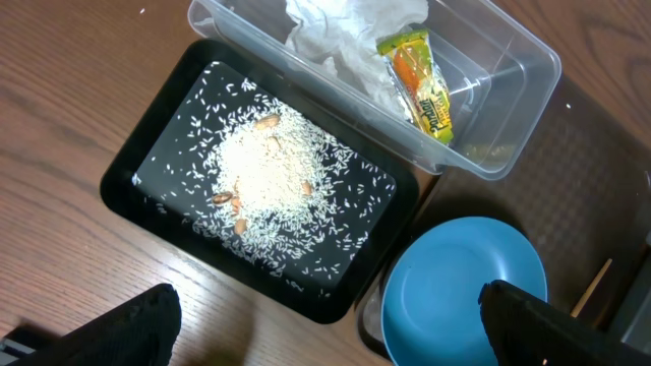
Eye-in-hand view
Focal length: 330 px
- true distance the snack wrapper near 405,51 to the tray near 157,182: 28.5 centimeters
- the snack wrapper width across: 4.6 centimeters
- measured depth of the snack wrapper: 32.9 centimeters
